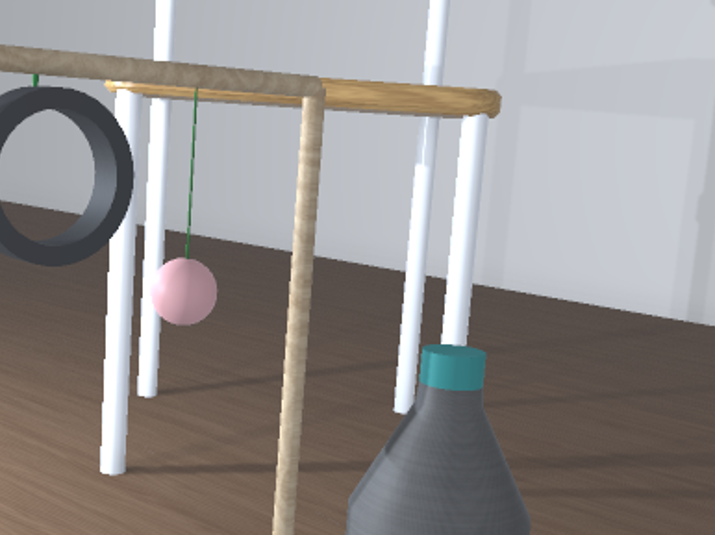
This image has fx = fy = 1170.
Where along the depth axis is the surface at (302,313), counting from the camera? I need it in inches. 31.6 in from the camera.
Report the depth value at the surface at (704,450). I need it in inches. Close to 65.0 in.
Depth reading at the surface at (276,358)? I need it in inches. Around 80.4 in.
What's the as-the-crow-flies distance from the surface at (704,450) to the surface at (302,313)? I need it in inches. It's about 40.2 in.
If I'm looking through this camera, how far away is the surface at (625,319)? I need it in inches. Roughly 111.5 in.
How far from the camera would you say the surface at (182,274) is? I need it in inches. Estimated at 28.5 in.
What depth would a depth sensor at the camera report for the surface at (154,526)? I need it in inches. Looks like 45.6 in.
